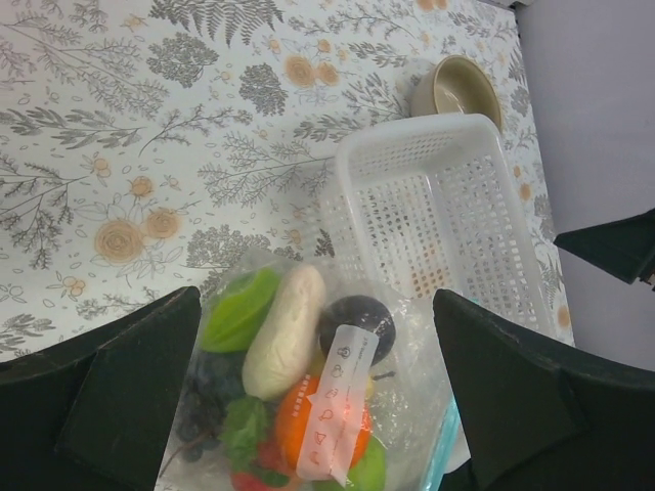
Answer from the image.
### Left or right of the claw is the white perforated basket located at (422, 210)?
Going by the photo, right.

### Left or right of the claw is the orange?
Going by the photo, left.

### Left or right of the claw is the food located at (278, 358)?
Going by the photo, left.

### Approach-axis distance from fingertips to the white perforated basket, please.
31.6 centimeters forward.

### Determine the axial distance between the fingertips and the orange.
Approximately 0.6 centimeters.

